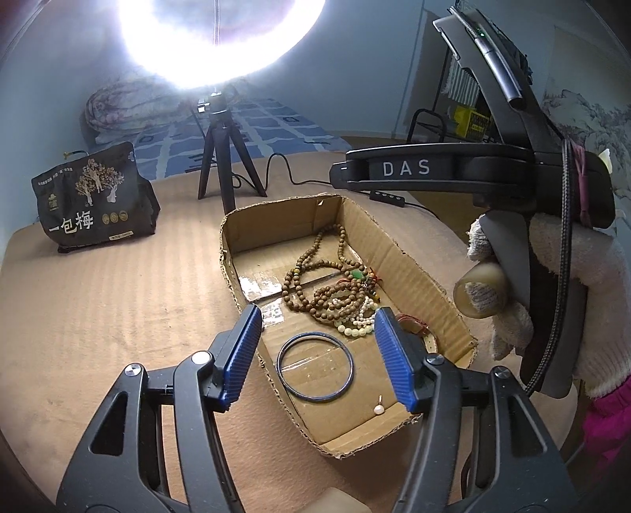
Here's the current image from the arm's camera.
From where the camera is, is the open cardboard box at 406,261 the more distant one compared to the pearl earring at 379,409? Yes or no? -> Yes
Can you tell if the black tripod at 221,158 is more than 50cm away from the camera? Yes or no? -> No
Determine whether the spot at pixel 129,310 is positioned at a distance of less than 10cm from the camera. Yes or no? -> No
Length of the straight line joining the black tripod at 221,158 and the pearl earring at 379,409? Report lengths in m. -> Around 0.35m, point to point.
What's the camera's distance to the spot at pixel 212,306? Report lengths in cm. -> About 25cm from the camera.
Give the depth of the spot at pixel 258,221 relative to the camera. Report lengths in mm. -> The depth is 289mm.
